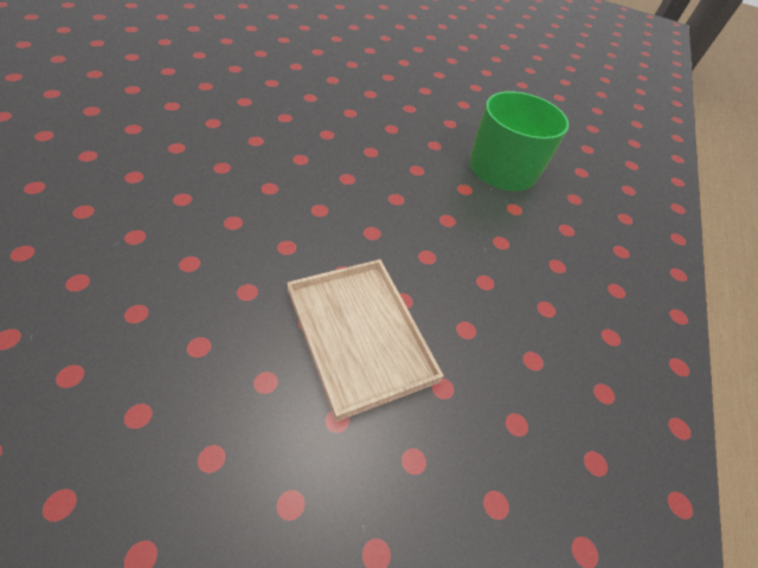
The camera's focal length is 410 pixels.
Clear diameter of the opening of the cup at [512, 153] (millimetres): 75 mm
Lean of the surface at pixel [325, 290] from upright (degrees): 90 degrees
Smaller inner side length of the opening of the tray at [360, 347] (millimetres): 69 mm
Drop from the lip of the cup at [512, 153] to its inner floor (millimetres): 57 mm
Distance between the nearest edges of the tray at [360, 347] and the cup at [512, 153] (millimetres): 163 mm
